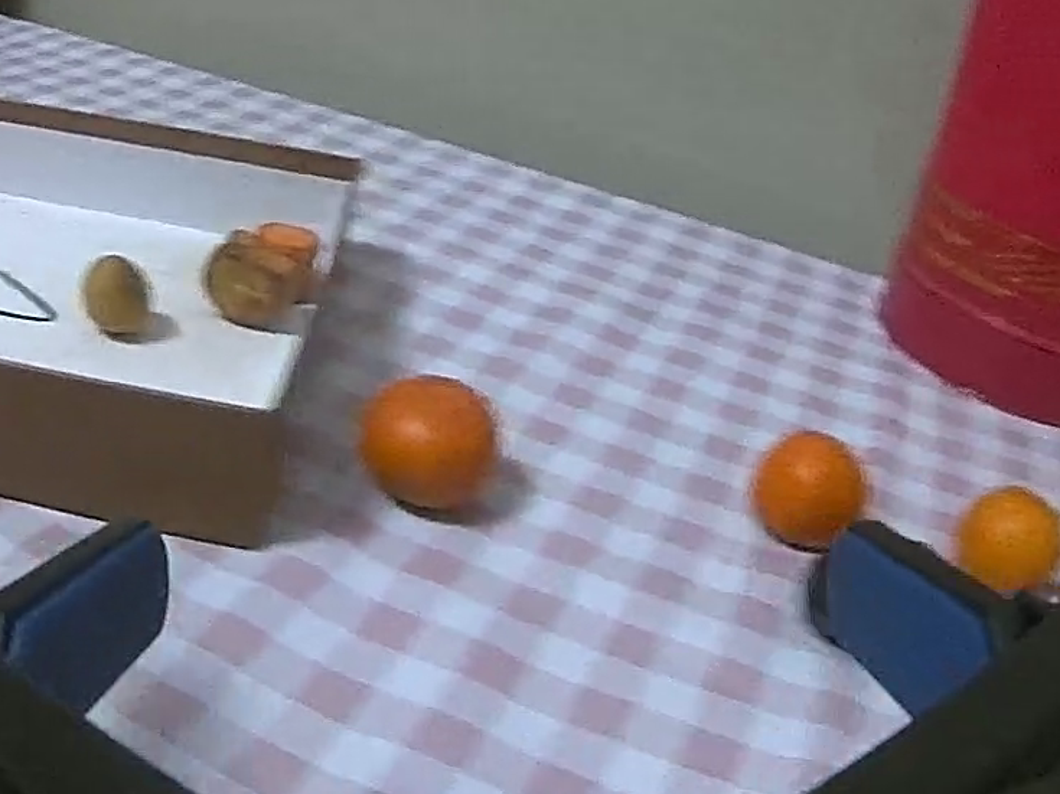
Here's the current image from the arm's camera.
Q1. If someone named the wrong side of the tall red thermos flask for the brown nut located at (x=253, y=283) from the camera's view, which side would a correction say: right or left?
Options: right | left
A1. left

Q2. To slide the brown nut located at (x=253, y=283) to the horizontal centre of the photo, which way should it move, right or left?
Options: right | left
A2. right

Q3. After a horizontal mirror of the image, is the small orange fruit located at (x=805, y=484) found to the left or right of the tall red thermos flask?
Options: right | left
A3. right

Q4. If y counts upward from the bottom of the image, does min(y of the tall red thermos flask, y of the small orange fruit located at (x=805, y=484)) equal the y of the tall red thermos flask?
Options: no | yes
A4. no

